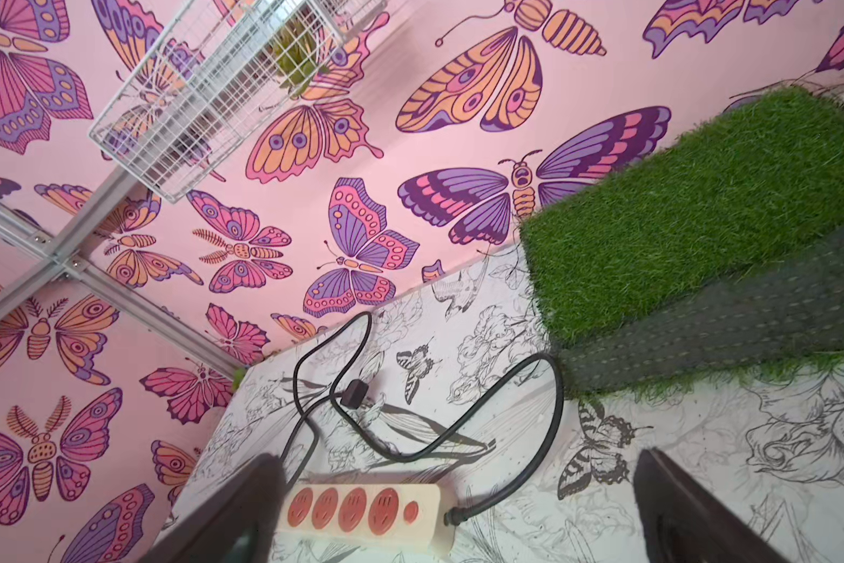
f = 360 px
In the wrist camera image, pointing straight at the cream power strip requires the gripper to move down.
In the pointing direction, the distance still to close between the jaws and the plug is 30.3 centimeters.
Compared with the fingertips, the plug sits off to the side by 13.8 centimeters to the left.
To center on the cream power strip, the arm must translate left.
